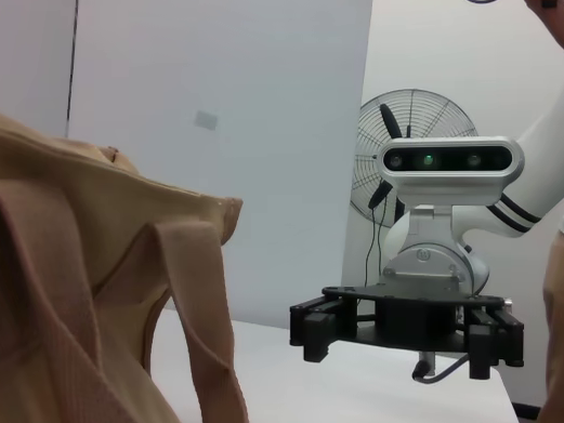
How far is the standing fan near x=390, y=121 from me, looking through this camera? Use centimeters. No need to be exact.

246 centimeters

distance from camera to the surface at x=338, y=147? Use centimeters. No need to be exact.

85 centimeters

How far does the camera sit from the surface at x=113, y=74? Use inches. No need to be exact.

35 inches

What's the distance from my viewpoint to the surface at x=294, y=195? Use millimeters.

861 millimeters

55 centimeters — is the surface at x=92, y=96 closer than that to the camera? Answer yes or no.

no

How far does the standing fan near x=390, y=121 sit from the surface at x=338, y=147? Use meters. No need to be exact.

1.66 meters

